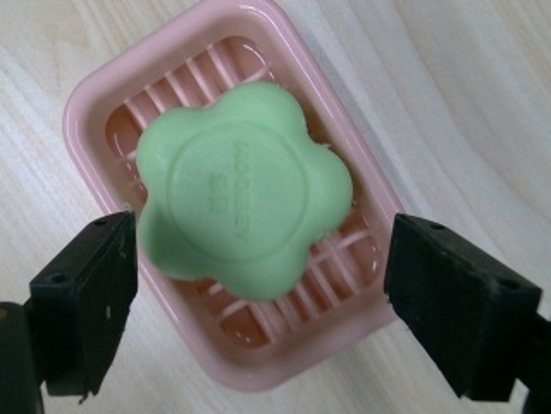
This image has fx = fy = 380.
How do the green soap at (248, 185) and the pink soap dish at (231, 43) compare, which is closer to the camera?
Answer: Going with the green soap.
